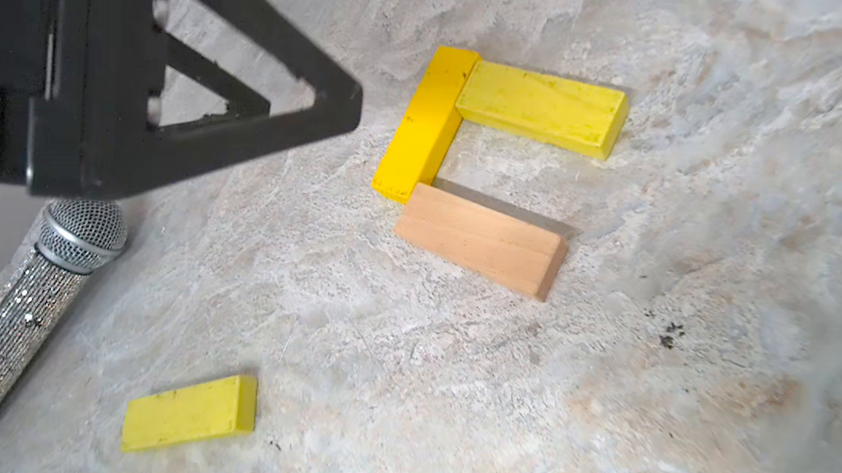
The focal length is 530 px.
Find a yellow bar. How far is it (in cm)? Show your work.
Pixel: (430, 122)
Edges: (392, 199), (467, 50)
Size in pixels = sqrt((467 - 392)**2 + (199 - 50)**2) = 167 px
Real size ~ 9.1 cm
Depth = focal length * real size / size in pixels = 530 * 9.1 / 167 = 28.9 cm
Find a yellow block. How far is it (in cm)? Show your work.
Pixel: (562, 112)
Edges: (533, 138), (551, 76)
Size in pixels = sqrt((551 - 533)**2 + (138 - 76)**2) = 65 px
Real size ~ 3.3 cm
Depth = focal length * real size / size in pixels = 530 * 3.3 / 65 = 26.9 cm
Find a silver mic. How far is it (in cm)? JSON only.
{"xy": [82, 234], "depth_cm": 36.6}
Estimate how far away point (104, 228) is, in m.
0.375
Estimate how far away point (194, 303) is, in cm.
35.5
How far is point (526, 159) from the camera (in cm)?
28.6
